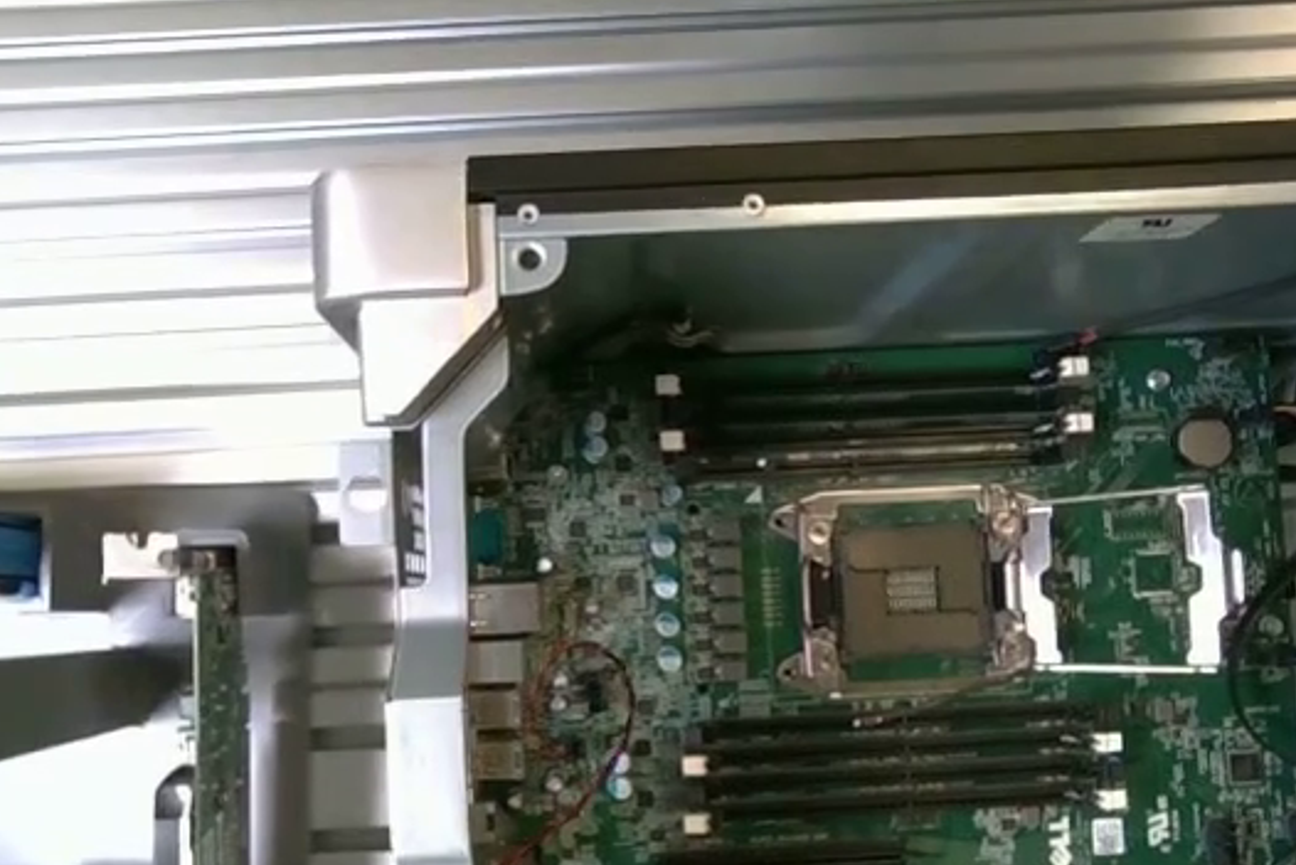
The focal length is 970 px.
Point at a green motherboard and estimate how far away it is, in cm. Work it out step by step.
Location: (1043, 836)
Opposite edges: (500, 761), (1247, 738)
Size in pixels = sqrt((1247 - 500)^2 + (761 - 738)^2) = 747 px
Real size: about 27.9 cm
Depth = focal length * real size / size in pixels = 970 * 27.9 / 747 = 36.2 cm
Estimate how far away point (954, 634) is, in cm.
36.0
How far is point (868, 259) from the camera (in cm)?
25.9
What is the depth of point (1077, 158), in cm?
21.4
